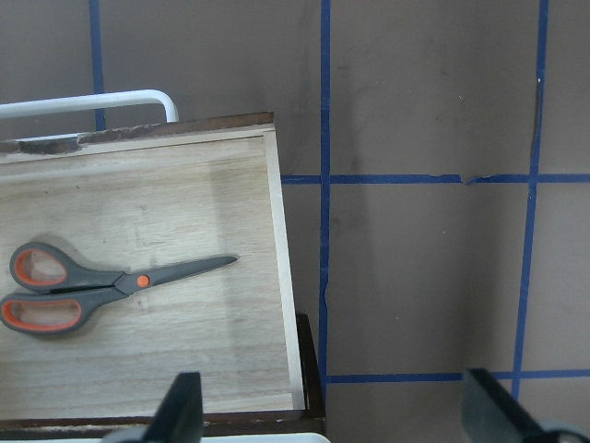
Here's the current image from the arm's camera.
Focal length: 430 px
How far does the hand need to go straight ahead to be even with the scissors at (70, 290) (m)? Approximately 0.201 m.
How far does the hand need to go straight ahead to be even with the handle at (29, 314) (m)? Approximately 0.203 m.
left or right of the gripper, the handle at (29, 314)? Left.
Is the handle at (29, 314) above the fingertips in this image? Yes.
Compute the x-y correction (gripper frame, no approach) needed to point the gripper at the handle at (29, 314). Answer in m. 0.242 m left, 0.040 m down.
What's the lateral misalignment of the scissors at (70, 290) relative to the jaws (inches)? 8.1 in left.
